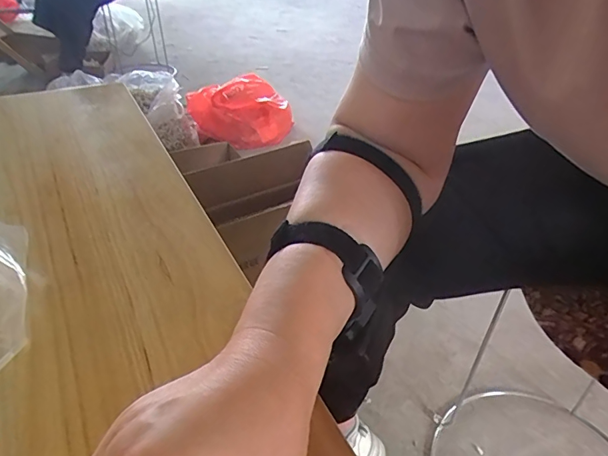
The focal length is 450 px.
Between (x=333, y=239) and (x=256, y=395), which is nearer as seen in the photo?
(x=256, y=395)

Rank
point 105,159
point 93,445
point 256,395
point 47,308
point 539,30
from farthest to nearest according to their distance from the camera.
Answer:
1. point 105,159
2. point 47,308
3. point 93,445
4. point 539,30
5. point 256,395

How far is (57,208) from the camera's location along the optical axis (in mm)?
427

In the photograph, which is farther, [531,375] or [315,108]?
[315,108]

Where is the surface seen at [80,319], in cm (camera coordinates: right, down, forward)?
(-15.8, 6.5, 31.8)

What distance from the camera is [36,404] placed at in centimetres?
26.7

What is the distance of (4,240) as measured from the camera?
1.159ft

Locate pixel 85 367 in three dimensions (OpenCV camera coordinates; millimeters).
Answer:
(-141, 90, 289)

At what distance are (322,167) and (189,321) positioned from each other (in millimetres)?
146

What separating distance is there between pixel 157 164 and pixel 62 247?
6.23 inches

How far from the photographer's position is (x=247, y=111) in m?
1.54

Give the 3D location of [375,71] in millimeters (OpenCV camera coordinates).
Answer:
(49, -108, 309)

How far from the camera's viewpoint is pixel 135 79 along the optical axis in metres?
1.56

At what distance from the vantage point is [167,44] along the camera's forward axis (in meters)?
2.25

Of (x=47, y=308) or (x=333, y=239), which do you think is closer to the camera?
(x=333, y=239)

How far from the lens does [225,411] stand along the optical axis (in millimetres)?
186

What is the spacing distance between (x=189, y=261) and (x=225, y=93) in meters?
1.34

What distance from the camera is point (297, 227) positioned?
28.3cm

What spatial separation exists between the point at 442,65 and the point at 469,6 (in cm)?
4.1

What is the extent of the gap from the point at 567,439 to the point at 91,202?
843 millimetres

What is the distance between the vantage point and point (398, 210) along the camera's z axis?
319 mm

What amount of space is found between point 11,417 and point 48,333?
0.06m

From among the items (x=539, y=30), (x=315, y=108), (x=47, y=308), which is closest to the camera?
(x=539, y=30)
